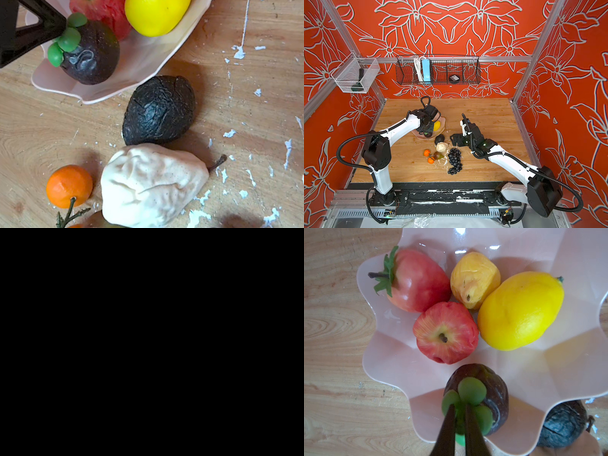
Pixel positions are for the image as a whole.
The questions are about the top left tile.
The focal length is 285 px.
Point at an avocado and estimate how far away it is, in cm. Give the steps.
Location: (159, 111)
Edges: (126, 111), (195, 108)
Size in pixels = √((195 - 126)² + (111 - 108)²) = 69 px
Real size ≈ 6.3 cm
Depth = focal length · real size / size in pixels = 285 · 6.3 / 69 = 26.0 cm
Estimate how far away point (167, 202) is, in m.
0.222
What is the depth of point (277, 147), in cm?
24.5
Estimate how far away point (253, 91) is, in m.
0.270
